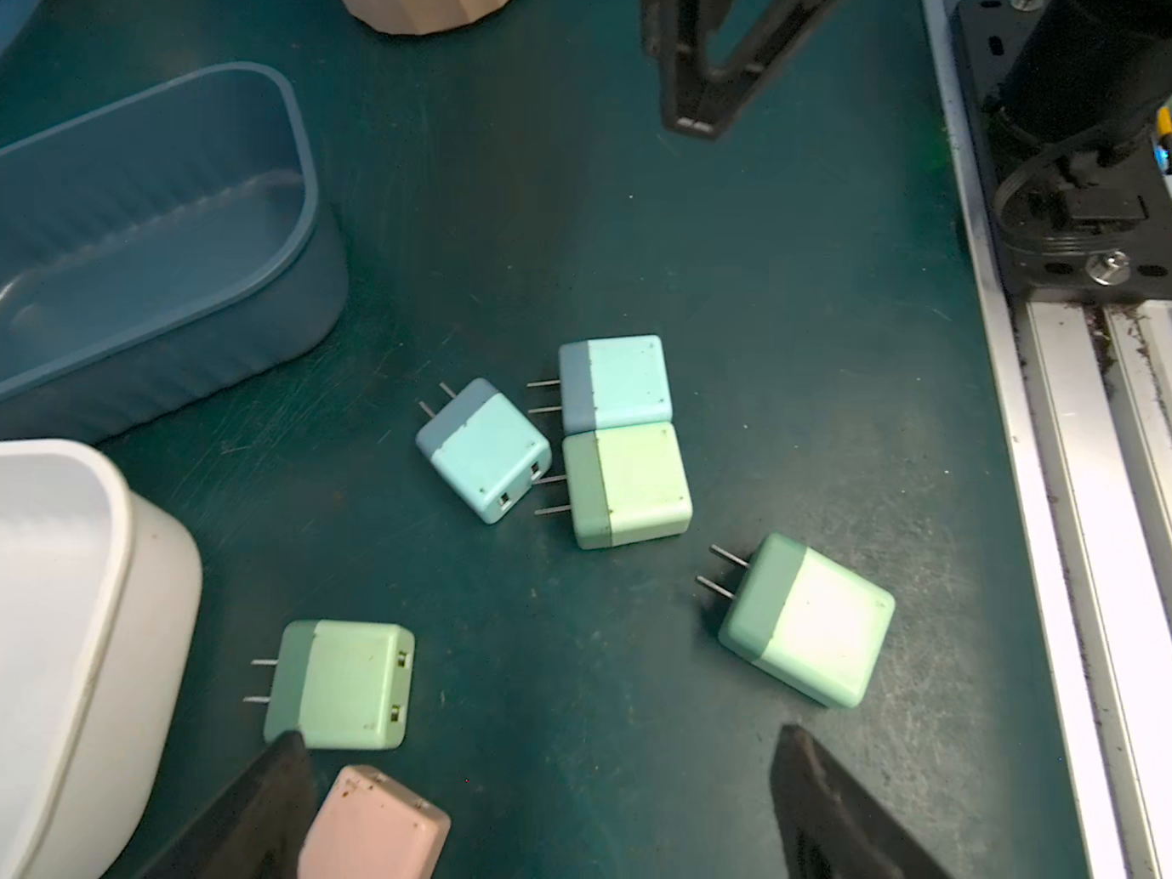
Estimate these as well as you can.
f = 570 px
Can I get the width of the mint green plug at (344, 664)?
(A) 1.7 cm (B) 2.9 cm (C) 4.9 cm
C
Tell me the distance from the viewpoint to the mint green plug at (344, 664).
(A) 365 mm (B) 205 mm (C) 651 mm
B
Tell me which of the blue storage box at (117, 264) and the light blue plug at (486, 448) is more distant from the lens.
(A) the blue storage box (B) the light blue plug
A
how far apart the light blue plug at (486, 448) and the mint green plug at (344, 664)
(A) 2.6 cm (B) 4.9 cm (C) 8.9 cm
C
